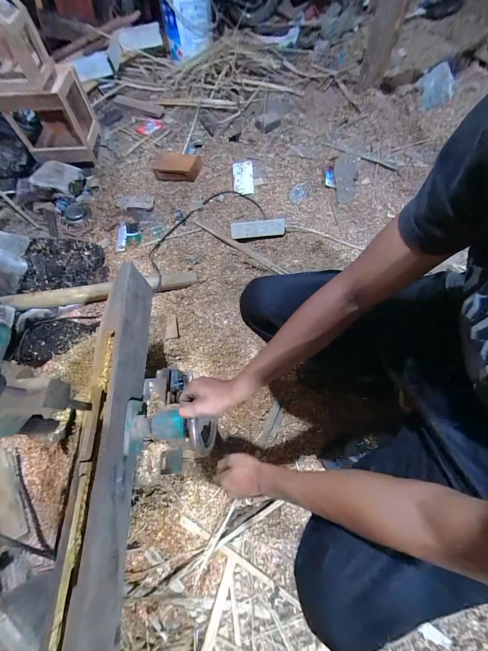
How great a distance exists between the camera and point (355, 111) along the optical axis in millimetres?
1171

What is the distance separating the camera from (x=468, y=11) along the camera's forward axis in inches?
54.38

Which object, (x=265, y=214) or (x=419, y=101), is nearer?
(x=265, y=214)

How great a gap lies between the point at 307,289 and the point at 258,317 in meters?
0.103

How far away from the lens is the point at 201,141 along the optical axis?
127.2 centimetres

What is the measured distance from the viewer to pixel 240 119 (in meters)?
1.295

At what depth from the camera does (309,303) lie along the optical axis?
0.399m

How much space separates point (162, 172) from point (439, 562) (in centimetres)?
143.7

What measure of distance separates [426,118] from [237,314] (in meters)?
1.244

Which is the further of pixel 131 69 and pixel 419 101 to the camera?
pixel 131 69

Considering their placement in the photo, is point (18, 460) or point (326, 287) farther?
point (18, 460)

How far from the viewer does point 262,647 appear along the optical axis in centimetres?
55.2

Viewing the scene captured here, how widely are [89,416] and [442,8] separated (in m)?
2.636

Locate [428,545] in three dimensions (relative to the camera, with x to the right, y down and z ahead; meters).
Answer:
(0.187, 0.223, 0.261)

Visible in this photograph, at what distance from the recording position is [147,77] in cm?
153.9

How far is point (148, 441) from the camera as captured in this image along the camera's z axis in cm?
55.8

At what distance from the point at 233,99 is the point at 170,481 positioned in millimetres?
1708

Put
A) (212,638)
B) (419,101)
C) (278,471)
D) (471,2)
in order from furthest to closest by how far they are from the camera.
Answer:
(471,2) > (419,101) > (212,638) > (278,471)

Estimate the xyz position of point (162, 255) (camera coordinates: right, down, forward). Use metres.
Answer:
(-0.316, -0.271, 0.998)

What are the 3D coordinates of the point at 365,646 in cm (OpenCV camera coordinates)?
(14.5, 38.4, 30.8)

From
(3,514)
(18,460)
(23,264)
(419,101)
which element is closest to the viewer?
(3,514)

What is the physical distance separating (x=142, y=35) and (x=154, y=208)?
124.3 centimetres

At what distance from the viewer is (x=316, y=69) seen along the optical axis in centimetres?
143.5
